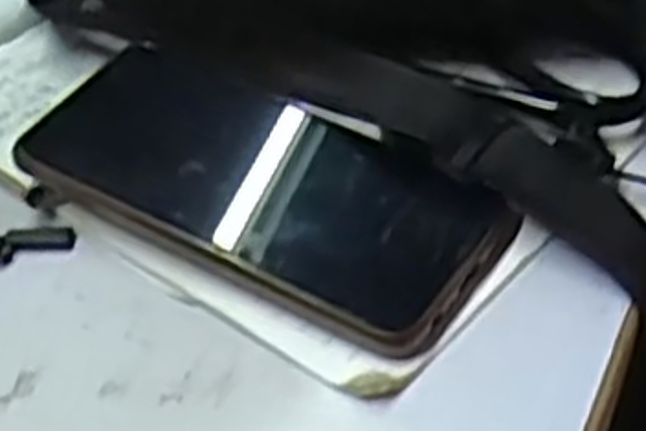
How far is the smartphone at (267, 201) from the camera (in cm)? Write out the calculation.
Edge pixels: (62, 99), (471, 296)
True size across the line of sight ≈ 15.4 cm
Size in the image = √((471 − 62)² + (296 − 99)²) = 454 px
Focal length ≈ 1150 px
Depth = focal length × true size ÷ size in the image = 1150 × 15.4 ÷ 454 = 39.0 cm
